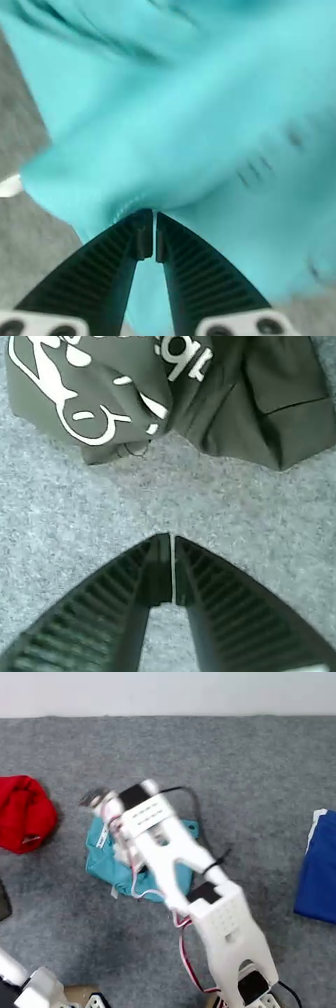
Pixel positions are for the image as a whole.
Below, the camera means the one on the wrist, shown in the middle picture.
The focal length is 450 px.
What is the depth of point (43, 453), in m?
0.264
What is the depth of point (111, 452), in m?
0.220
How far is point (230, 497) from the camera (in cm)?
24.6
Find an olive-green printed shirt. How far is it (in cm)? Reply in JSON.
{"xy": [146, 339], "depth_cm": 14.8}
